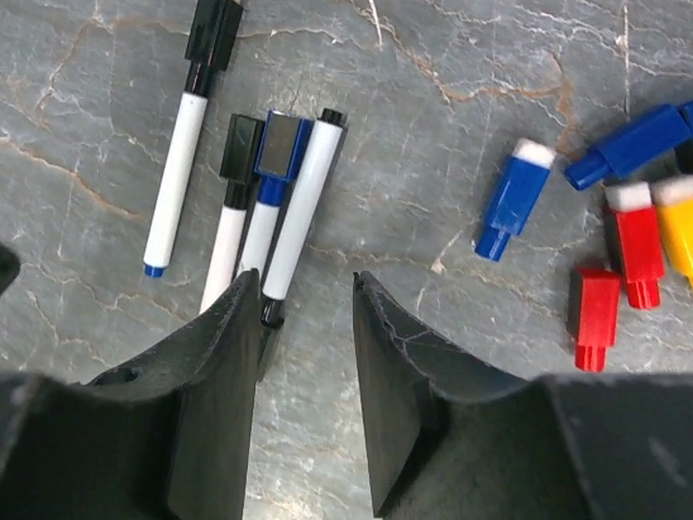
Calculate the distance from the pen at <218, 12> to the blue cap at <656, 132>.
Best guess: 0.144m.
How wide is the blue cap at <656, 132>, for grasping purposes?
I'd say 0.013m.
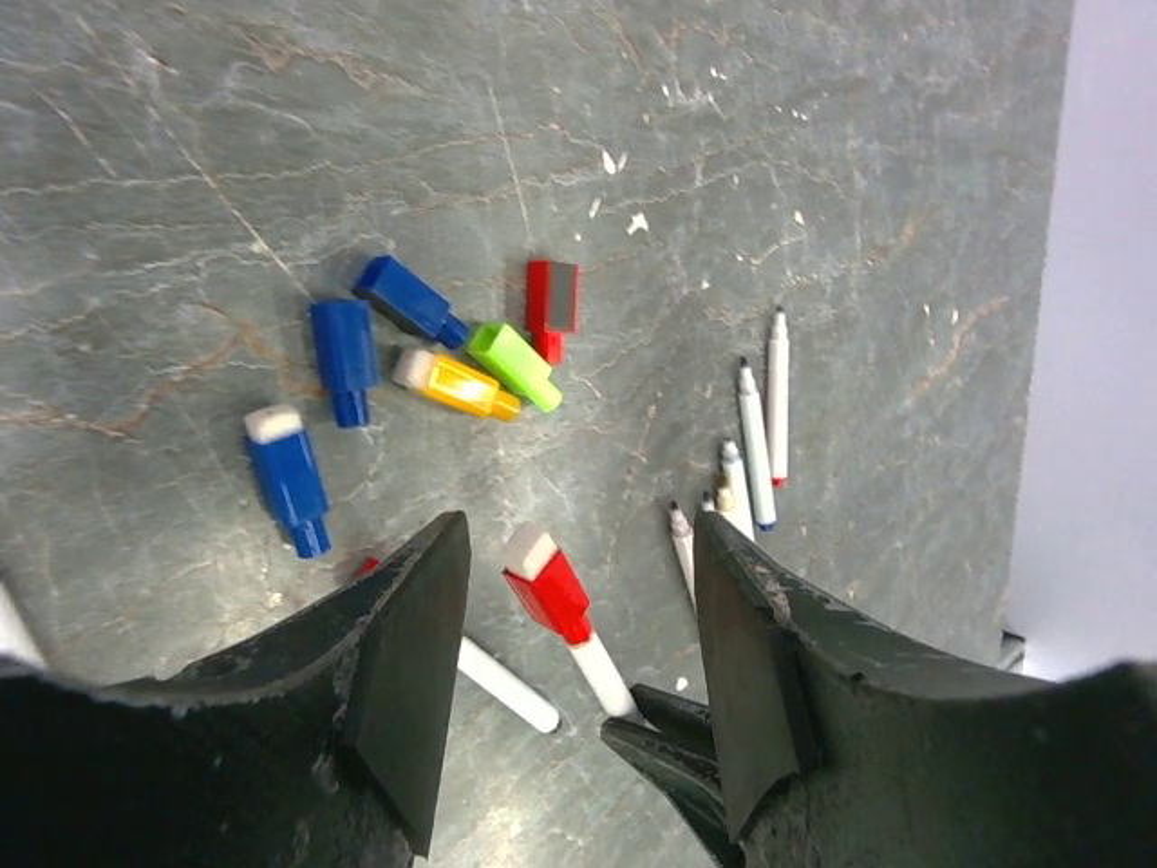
Calculate the distance from the blue cap at <344, 339> to the green cap at <496, 344>.
Best guess: 0.047m.
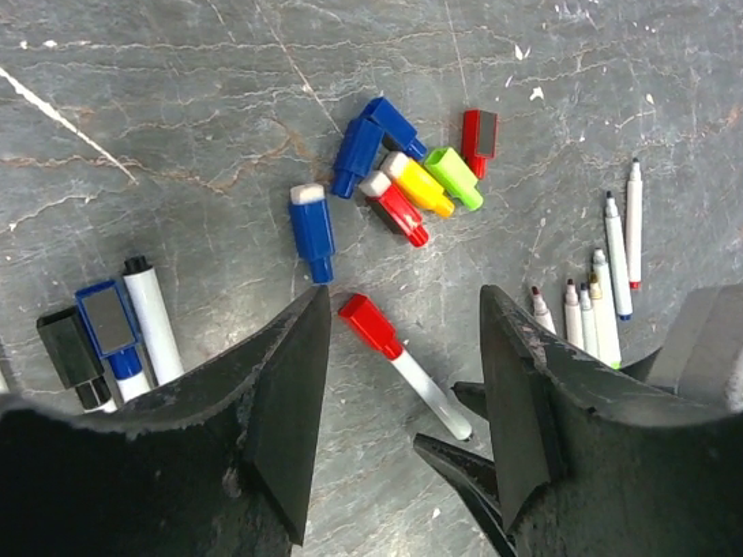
Calculate the distance from the blue cap at <363, 138> to the red cap at <359, 312>.
Best guess: 0.074m.
